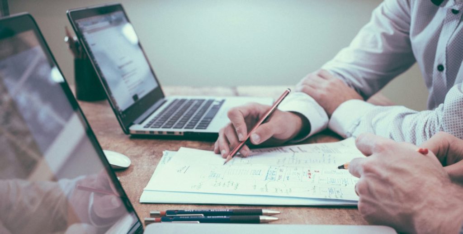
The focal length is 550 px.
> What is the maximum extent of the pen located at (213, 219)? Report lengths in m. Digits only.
0.15
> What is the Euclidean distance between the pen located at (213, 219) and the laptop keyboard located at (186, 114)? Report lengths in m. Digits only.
0.36
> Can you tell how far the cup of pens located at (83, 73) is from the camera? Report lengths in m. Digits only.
1.09
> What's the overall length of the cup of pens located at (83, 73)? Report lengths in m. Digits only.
0.15
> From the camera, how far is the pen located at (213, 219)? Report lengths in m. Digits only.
0.63
